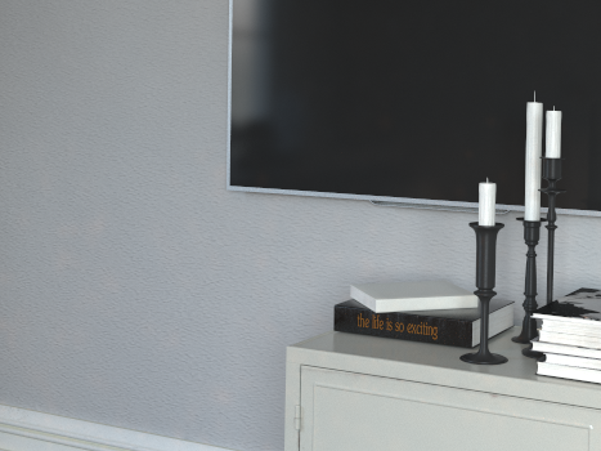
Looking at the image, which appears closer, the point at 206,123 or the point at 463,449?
the point at 463,449

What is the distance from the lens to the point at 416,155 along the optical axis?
239cm

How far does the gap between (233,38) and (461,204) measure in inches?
26.1

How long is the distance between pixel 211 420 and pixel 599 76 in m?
1.24

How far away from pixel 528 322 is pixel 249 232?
2.67 feet

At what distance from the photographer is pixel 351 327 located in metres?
2.12

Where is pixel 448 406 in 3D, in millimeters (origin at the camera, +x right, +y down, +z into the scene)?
(241, 292, 1876)

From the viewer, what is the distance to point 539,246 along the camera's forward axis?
2.31 m

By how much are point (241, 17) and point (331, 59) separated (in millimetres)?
254

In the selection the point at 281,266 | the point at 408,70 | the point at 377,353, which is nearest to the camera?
the point at 377,353

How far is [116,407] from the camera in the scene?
2.92 meters

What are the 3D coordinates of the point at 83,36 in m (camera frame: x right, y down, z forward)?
(-0.54, -0.47, 2.86)

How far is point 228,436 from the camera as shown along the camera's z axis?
275 centimetres

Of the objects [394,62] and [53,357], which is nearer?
[394,62]

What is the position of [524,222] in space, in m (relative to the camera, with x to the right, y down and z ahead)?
(0.41, -0.01, 2.05)

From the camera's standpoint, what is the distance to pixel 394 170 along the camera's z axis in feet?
7.92

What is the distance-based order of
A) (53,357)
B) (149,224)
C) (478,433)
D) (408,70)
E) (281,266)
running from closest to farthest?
(478,433)
(408,70)
(281,266)
(149,224)
(53,357)

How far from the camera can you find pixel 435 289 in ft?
7.12

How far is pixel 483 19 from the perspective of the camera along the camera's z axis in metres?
2.28

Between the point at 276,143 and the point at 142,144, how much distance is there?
0.41 metres

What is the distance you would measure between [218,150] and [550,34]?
86 cm

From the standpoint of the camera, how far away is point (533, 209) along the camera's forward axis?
2.04 meters

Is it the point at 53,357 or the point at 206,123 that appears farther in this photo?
the point at 53,357
